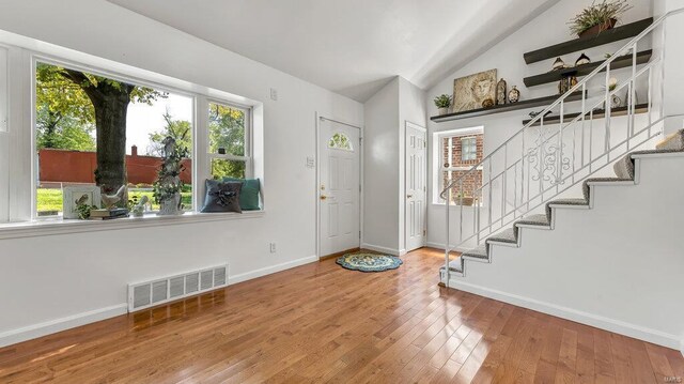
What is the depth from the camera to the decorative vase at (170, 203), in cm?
278.7
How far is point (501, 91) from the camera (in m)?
4.088
